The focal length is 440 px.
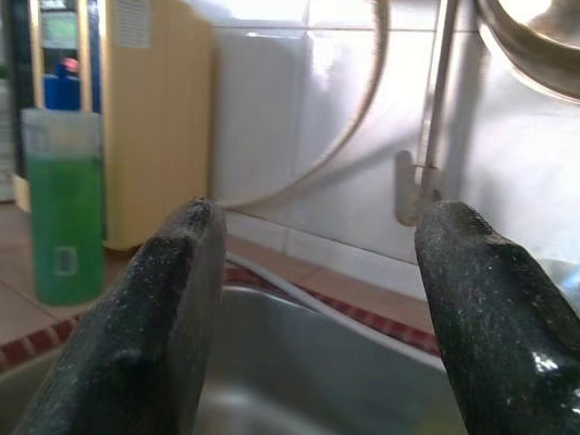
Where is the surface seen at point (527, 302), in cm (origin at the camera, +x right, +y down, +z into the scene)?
(3.3, 1.2, 6.2)

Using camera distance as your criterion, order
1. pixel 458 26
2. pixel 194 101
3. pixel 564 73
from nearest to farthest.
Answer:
pixel 564 73, pixel 458 26, pixel 194 101

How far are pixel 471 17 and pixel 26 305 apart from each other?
1.575ft

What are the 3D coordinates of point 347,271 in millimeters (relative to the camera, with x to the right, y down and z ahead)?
(68, 63, 521)

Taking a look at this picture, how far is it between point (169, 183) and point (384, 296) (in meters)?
0.278

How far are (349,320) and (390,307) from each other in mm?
54

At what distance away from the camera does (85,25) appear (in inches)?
16.53

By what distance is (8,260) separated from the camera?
471 millimetres

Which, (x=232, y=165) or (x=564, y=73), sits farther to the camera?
(x=232, y=165)

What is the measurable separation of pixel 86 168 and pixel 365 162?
281mm

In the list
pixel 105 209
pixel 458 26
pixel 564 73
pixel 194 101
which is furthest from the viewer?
pixel 194 101

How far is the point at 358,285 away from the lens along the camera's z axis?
19.72 inches

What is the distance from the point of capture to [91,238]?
1.297ft

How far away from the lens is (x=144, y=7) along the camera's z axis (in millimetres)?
430

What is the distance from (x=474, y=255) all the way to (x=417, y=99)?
15.60 inches

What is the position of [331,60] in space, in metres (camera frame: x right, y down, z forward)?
(0.046, -0.176, 0.483)

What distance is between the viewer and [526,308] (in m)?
0.062

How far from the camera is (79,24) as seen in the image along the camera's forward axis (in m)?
0.423

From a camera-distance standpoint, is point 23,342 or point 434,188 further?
point 434,188

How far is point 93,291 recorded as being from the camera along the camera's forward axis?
41.1 centimetres

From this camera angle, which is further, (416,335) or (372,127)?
(372,127)

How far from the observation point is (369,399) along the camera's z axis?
1.414 ft

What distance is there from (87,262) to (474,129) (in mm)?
382
